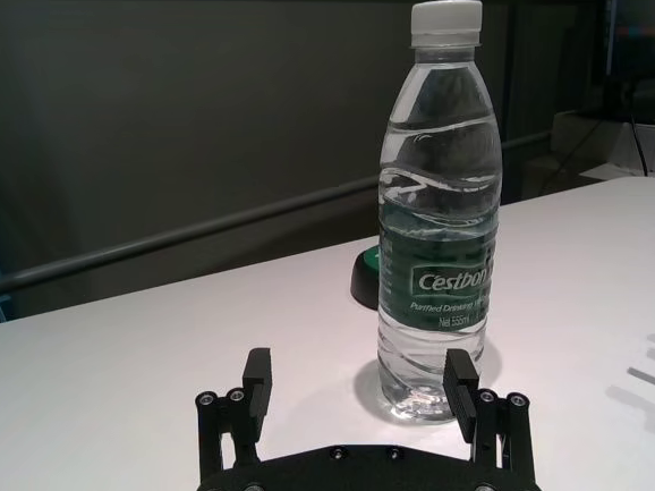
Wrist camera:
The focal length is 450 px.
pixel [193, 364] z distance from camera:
34 cm
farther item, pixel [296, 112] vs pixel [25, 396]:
pixel [296, 112]
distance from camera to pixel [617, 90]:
100 cm
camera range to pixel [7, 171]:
73 cm
